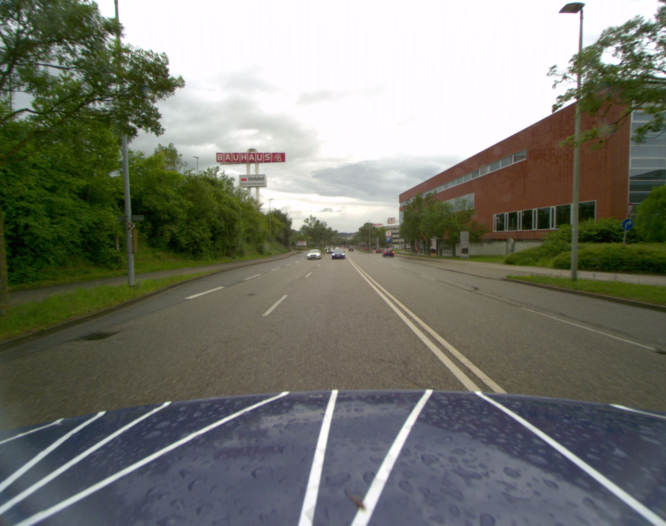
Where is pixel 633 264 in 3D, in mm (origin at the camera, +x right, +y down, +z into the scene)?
(14530, 48, 13394)

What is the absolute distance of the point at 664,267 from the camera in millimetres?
12462

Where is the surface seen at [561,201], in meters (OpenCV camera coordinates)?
(24.27, -6.54, 29.10)

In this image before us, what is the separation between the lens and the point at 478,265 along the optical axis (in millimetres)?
23578

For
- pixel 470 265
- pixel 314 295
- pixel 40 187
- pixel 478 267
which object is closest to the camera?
pixel 314 295

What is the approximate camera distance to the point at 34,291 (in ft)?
35.1

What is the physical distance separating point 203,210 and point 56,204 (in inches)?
549

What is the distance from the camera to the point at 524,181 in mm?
34217

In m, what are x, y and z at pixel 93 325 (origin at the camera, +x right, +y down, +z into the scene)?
(-5.63, 1.47, 6.69)

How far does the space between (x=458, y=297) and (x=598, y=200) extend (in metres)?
26.7

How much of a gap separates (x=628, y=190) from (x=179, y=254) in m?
39.9

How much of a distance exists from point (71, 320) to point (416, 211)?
47863mm

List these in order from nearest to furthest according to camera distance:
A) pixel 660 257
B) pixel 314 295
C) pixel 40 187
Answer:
pixel 314 295 < pixel 40 187 < pixel 660 257

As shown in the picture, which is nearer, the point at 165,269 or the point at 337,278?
the point at 337,278

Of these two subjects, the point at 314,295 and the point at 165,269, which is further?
the point at 165,269

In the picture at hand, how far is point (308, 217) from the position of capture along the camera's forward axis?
58.0 metres

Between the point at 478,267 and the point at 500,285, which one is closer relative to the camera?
the point at 500,285

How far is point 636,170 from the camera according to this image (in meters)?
24.1

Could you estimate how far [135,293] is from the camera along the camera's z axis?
8.92 m

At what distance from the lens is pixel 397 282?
43.6 ft

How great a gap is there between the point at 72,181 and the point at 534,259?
2734 centimetres

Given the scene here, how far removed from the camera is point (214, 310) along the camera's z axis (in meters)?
8.25

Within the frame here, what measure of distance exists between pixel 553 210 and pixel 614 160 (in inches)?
282
